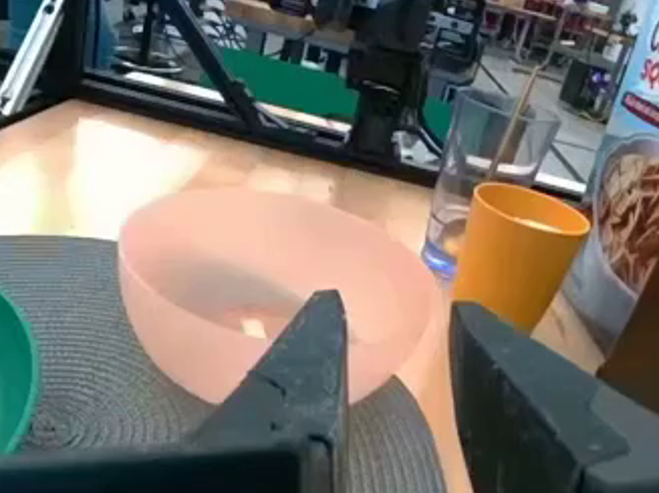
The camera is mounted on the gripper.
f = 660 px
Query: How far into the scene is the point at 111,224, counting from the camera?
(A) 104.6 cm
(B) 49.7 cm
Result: B
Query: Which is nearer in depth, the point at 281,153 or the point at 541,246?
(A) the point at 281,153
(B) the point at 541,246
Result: B
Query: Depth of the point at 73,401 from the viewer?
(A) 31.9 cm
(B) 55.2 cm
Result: A
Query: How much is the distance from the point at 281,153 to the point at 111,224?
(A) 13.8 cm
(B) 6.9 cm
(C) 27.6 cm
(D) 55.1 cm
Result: C
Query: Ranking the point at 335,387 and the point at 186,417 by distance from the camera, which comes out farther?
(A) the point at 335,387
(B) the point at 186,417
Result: B
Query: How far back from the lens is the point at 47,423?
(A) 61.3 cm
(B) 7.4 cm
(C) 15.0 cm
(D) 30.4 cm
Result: D
